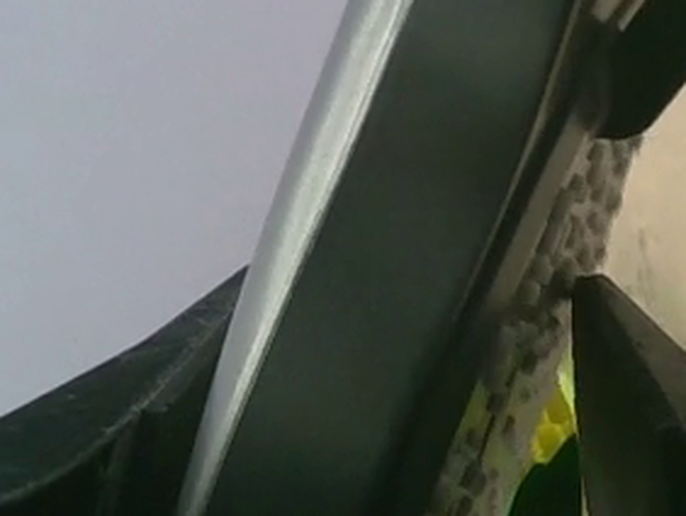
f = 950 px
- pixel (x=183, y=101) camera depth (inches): 28
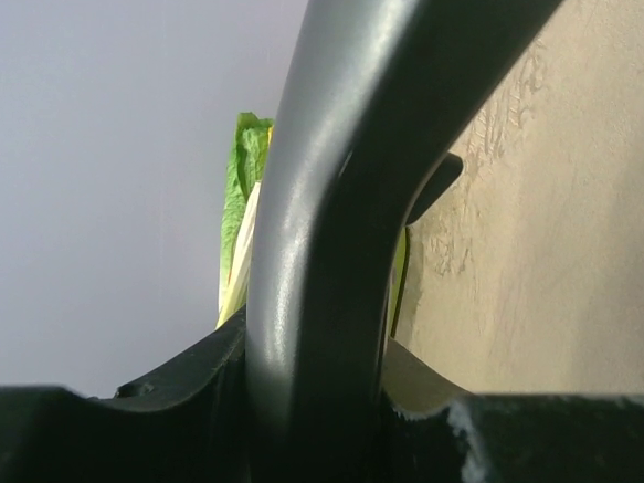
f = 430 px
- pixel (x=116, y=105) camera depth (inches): 21
